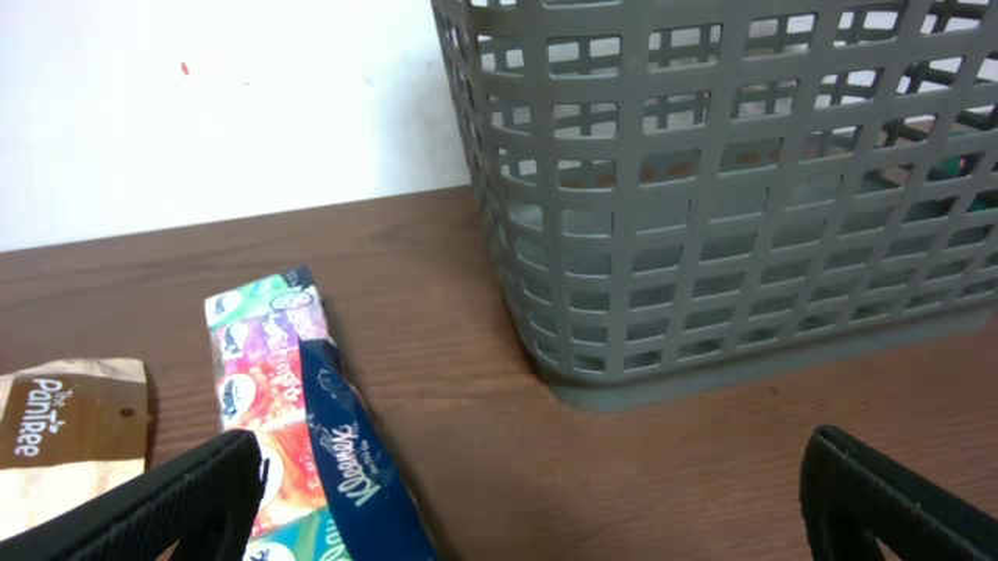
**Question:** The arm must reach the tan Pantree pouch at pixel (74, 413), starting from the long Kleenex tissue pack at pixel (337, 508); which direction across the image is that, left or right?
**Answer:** left

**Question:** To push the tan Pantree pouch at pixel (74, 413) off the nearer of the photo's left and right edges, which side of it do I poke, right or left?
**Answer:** right

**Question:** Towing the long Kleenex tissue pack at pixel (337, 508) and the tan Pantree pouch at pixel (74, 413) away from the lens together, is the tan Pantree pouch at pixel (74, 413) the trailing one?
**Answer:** no

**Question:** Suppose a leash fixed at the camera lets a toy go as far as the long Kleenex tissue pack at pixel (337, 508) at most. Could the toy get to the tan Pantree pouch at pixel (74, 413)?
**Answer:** no

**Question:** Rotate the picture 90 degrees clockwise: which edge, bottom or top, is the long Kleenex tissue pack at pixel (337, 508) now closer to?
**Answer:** top

